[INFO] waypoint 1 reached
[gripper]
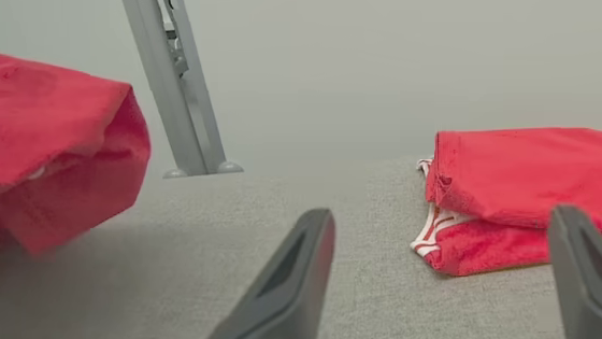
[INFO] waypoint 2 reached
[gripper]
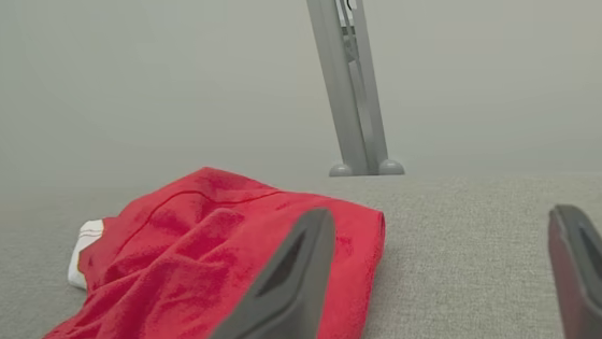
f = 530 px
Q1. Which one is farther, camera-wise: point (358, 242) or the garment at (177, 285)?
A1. Point (358, 242), it's more distant.

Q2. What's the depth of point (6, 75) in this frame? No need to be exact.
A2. Roughly 99 cm.

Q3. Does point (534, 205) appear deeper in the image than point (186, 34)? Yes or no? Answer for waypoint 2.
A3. No.

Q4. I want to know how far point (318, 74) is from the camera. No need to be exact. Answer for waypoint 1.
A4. Point (318, 74) sits about 76 cm away.

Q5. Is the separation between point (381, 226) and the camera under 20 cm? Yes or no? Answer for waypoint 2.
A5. No.

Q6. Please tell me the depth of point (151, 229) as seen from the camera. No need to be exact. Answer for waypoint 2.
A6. Roughly 30 cm.

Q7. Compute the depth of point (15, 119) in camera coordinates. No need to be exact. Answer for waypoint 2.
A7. Point (15, 119) sits about 103 cm away.

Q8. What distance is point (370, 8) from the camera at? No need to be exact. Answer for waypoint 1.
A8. The camera is 70 cm from point (370, 8).

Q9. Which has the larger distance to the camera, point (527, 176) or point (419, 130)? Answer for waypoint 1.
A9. Looks like point (419, 130).

